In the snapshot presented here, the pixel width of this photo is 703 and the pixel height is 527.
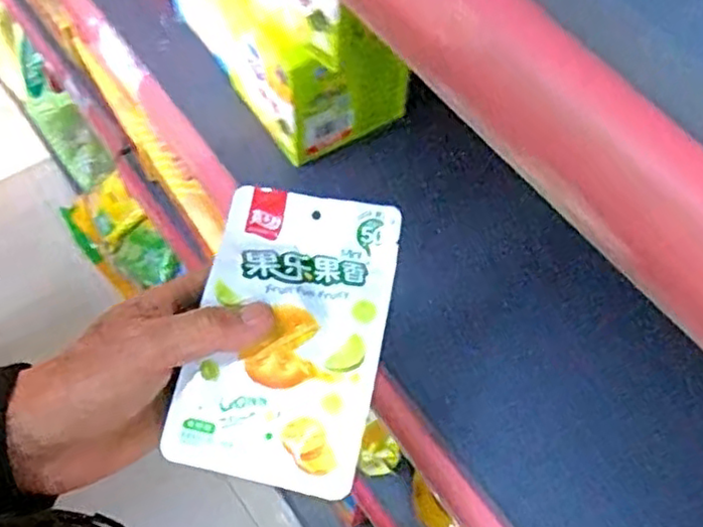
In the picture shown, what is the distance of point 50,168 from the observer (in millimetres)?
1729

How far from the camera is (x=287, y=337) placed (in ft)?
1.139

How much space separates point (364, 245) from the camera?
37.8cm

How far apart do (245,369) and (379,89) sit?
27.7 centimetres

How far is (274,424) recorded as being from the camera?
336mm

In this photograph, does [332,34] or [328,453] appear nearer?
[328,453]

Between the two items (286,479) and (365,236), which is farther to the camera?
(365,236)

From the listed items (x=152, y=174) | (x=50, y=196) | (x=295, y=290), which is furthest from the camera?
(x=50, y=196)

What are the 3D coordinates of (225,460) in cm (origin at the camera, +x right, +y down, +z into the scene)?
(-6.2, 9.7, 33.5)

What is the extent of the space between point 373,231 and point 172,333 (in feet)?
0.398

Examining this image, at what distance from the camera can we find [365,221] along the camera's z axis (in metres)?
0.381

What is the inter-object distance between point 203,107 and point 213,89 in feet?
0.064

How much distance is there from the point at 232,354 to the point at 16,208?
5.204ft

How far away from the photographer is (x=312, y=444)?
1.102 ft

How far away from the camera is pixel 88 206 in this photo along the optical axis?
1.388 metres

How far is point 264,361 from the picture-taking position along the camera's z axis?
0.342m

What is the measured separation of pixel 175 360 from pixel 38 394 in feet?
0.202

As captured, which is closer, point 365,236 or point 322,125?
point 365,236

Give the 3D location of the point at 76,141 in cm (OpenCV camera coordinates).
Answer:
(-52.7, -23.1, 134.0)

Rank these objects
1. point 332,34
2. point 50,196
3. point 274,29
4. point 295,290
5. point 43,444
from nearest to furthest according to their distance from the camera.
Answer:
1. point 43,444
2. point 295,290
3. point 332,34
4. point 274,29
5. point 50,196

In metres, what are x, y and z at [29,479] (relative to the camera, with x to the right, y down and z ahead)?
(-0.147, 0.099, 0.311)

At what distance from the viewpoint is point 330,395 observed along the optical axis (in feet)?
1.114

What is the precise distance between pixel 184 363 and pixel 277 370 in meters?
0.045
